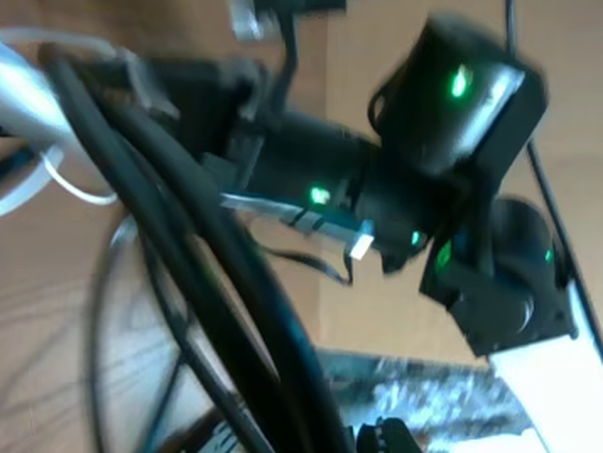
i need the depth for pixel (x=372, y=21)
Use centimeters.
94.5 centimeters

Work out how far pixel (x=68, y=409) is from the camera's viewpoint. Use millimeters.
458 millimeters

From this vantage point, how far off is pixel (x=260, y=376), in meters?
0.078 meters

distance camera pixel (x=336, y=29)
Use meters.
0.969 meters

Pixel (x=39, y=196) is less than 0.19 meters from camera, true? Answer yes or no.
no

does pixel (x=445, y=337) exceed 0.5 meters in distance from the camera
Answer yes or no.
yes

